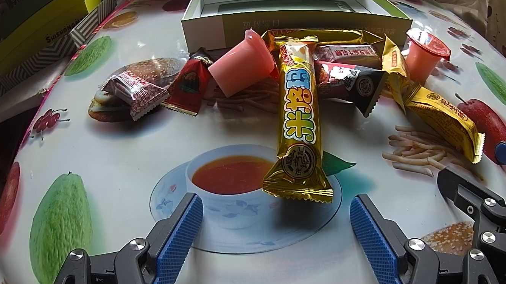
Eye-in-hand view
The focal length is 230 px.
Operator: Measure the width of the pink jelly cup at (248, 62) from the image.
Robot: 4.3 cm.
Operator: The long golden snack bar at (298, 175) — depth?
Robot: 11.9 cm.
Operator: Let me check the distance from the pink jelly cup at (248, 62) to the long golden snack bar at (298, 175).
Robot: 8.6 cm.
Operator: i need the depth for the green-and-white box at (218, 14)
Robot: 18.4 cm.
